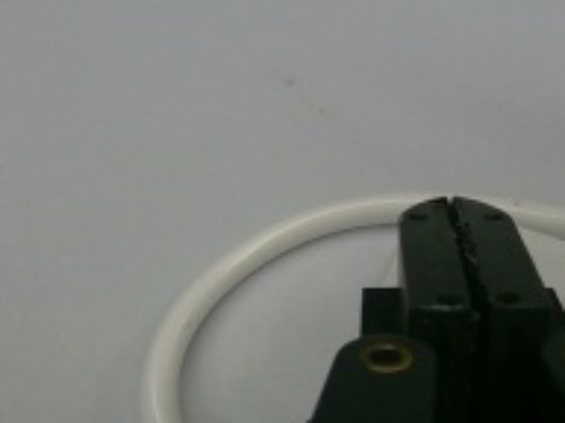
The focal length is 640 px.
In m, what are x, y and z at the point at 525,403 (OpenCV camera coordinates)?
(0.028, 0.023, 0.071)

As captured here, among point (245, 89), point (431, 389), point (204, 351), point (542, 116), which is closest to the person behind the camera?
point (431, 389)

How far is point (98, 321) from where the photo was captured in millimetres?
148

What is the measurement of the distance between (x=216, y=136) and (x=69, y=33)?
69 millimetres

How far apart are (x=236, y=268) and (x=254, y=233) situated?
0.012 metres

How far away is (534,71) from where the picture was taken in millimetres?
173

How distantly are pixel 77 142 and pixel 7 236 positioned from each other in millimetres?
31

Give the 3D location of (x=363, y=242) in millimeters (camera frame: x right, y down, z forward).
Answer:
(19, 7, 148)

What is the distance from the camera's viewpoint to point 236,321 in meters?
0.142

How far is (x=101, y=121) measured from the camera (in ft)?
0.610

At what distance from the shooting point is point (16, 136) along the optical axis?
187 millimetres

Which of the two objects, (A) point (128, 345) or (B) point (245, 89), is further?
(B) point (245, 89)

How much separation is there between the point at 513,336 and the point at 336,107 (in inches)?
4.47

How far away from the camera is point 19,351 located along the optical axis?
147mm

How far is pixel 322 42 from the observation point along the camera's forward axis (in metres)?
0.193

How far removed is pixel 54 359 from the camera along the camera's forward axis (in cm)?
14.4

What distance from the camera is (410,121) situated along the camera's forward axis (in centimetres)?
16.9

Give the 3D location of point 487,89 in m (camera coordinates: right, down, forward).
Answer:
(0.057, -0.034, 0.172)

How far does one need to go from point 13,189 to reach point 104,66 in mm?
47

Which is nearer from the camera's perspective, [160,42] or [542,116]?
[542,116]

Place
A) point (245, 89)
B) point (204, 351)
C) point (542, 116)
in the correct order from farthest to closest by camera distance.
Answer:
point (245, 89), point (542, 116), point (204, 351)

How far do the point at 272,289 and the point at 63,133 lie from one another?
79 millimetres

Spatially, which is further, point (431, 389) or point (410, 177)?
point (410, 177)
